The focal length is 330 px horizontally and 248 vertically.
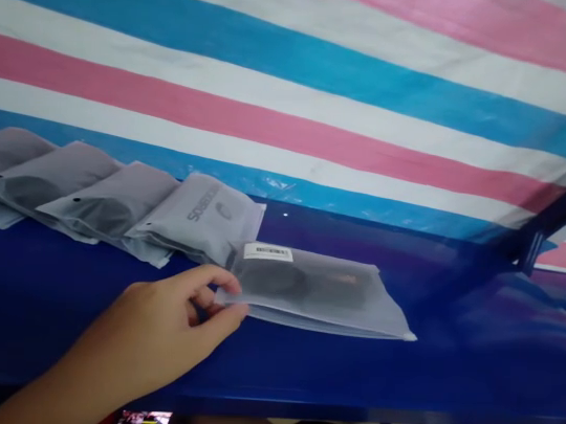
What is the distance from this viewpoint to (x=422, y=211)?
625 mm

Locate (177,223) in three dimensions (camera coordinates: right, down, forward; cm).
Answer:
(-10.3, 1.6, 32.0)

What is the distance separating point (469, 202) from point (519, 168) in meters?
0.11

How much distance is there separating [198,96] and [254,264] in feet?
1.11

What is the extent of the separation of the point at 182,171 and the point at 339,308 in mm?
392

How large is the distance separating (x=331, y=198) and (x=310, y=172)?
0.254 ft

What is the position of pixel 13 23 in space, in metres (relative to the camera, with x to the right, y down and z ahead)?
(-0.333, -0.307, 0.427)

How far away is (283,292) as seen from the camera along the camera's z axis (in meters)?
0.29

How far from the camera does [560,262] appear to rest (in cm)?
73.4

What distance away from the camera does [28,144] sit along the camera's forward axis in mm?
384

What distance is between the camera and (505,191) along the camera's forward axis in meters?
0.57

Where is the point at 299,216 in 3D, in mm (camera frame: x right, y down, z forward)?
(34, 13, 661)

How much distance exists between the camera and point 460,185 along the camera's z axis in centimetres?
56.8

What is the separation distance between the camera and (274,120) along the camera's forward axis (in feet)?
1.61

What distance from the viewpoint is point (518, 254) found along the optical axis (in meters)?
0.63

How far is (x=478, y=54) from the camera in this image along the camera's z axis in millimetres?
442
